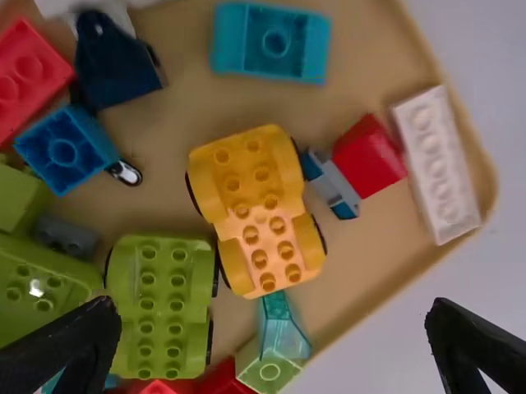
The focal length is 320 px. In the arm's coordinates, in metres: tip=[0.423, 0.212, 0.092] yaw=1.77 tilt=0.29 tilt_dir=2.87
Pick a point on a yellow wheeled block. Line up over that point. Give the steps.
Yellow wheeled block: at (245, 176)
Going straight down, the gripper lands at: (250, 231)
Error right in the image ≈ -0.003 m
Error up in the image ≈ 0.031 m
Image right, in the arm's axes = (cos(yaw), sin(yaw)) = (cos(1.77), sin(1.77)) = (-0.198, 0.980)
Image up, in the arm's axes = (-sin(yaw), cos(yaw)) = (-0.980, -0.198)
Move = error right × image right + error up × image up = -0.003 × (-0.198, 0.980) + 0.031 × (-0.980, -0.198) = (-0.030, -0.009) m
Goal = tip + move = (0.423, 0.212) + (-0.030, -0.009) = (0.393, 0.203) m
Length of the move = √((-0.030)² + (-0.009)²) = 0.031 m
Already lined up (within 0.02 m)? 0.031 ≥ 0.02, so no
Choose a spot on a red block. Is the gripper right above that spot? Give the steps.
Red block: at (366, 155)
Going straight down, the gripper lands at: (250, 231)
Error right in the image ≈ 0.062 m
Error up in the image ≈ 0.041 m
Image right, in the arm's axes = (cos(yaw), sin(yaw)) = (cos(1.77), sin(1.77)) = (-0.198, 0.980)
Image up, in the arm's axes = (-sin(yaw), cos(yaw)) = (-0.980, -0.198)
Move = error right × image right + error up × image up = 0.062 × (-0.198, 0.980) + 0.041 × (-0.980, -0.198) = (-0.052, 0.053) m
Goal = tip + move = (0.423, 0.212) + (-0.052, 0.053) = (0.371, 0.265) m
Length of the move = √((-0.052)² + 0.053²) = 0.074 m
Lined up (within 0.02 m)? 0.074 ≥ 0.02, so no
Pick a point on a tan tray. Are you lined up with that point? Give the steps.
Tan tray: at (382, 61)
Going straight down, the gripper lands at: (250, 231)
Error right in the image ≈ 0.079 m
Error up in the image ≈ 0.094 m
Image right, in the arm's axes = (cos(yaw), sin(yaw)) = (cos(1.77), sin(1.77)) = (-0.198, 0.980)
Image up, in the arm's axes = (-sin(yaw), cos(yaw)) = (-0.980, -0.198)
Move = error right × image right + error up × image up = 0.079 × (-0.198, 0.980) + 0.094 × (-0.980, -0.198) = (-0.108, 0.059) m
Goal = tip + move = (0.423, 0.212) + (-0.108, 0.059) = (0.315, 0.271) m
Length of the move = √((-0.108)² + 0.059²) = 0.123 m
Lined up (within 0.02 m)? 0.123 ≥ 0.02, so no
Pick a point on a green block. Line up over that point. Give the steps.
Green block: at (159, 279)
Going straight down, the gripper lands at: (250, 231)
Error right in the image ≈ -0.051 m
Error up in the image ≈ -0.027 m
Image right, in the arm's axes = (cos(yaw), sin(yaw)) = (cos(1.77), sin(1.77)) = (-0.198, 0.980)
Image up, in the arm's axes = (-sin(yaw), cos(yaw)) = (-0.980, -0.198)
Move = error right × image right + error up × image up = -0.051 × (-0.198, 0.980) + (-0.027) × (-0.980, -0.198) = (0.037, -0.045) m
Goal = tip + move = (0.423, 0.212) + (0.037, -0.045) = (0.460, 0.167) m
Length of the move = √(0.037² + (-0.045)²) = 0.058 m
Already lined up (within 0.02 m)? 0.058 ≥ 0.02, so no
